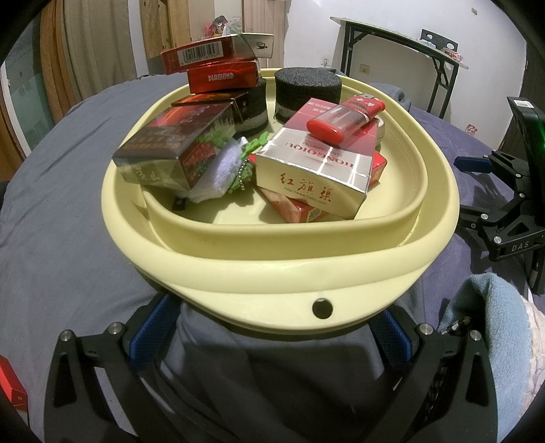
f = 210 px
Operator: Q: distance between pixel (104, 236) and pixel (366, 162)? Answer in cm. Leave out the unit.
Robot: 16.4
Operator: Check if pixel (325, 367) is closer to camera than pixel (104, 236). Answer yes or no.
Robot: Yes.
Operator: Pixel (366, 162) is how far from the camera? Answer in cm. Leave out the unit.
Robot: 8.8
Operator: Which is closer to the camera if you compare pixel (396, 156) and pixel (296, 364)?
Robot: pixel (296, 364)
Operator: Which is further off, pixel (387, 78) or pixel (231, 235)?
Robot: pixel (387, 78)
